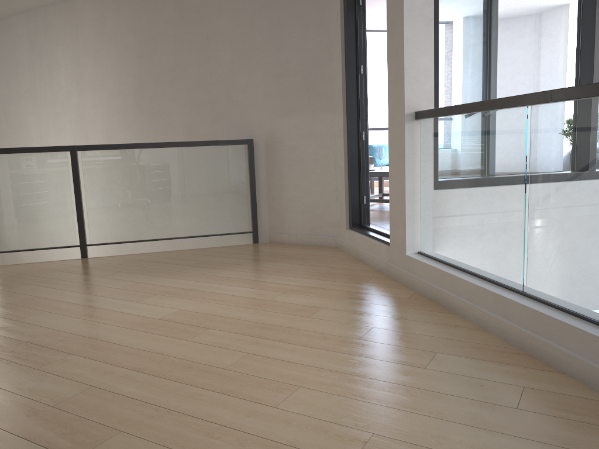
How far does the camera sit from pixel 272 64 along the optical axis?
476 cm

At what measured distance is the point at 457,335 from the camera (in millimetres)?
2457

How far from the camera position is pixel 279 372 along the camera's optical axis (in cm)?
213

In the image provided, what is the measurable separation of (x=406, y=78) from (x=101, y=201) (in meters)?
2.92

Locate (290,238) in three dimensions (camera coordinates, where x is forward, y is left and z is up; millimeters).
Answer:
(4924, 86, -130)

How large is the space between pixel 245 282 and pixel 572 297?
209cm

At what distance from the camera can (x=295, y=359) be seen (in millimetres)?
2255

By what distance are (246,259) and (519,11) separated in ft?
8.91

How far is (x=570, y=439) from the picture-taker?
1.58 meters

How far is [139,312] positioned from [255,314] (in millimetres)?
692

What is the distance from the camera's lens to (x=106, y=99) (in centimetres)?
593

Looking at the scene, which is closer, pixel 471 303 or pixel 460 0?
pixel 471 303

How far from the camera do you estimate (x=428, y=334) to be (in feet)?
8.13

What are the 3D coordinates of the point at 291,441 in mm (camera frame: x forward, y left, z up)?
(1627, 27, -682)

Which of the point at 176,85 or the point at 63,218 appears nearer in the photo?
the point at 63,218

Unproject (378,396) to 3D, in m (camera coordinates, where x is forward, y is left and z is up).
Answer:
(1.89, -0.29, -0.63)

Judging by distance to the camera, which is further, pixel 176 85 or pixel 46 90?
pixel 46 90

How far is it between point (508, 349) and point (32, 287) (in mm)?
3150

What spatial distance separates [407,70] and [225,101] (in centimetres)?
238

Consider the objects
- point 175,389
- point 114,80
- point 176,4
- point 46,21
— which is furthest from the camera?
point 46,21

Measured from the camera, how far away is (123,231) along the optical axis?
4728 millimetres

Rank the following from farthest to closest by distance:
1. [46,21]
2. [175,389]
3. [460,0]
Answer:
[46,21] > [460,0] > [175,389]

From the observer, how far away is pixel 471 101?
349cm
